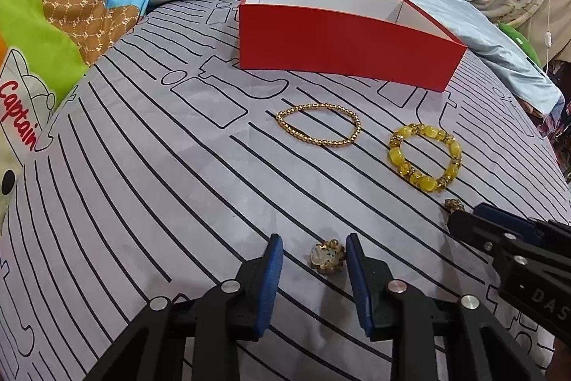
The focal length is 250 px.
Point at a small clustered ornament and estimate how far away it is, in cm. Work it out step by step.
Pixel: (327, 255)
Opposite edges: (323, 242), (331, 273)
Size in pixels = √((331 - 323)² + (273 - 242)²) = 32 px
True size ≈ 1.7 cm
Distance from the camera = focal length × true size / size in pixels = 250 × 1.7 / 32 = 13.3 cm
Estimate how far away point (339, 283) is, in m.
0.120
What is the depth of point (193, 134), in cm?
15.8
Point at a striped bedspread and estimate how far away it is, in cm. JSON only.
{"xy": [161, 172], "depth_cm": 13.8}
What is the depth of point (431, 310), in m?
0.065
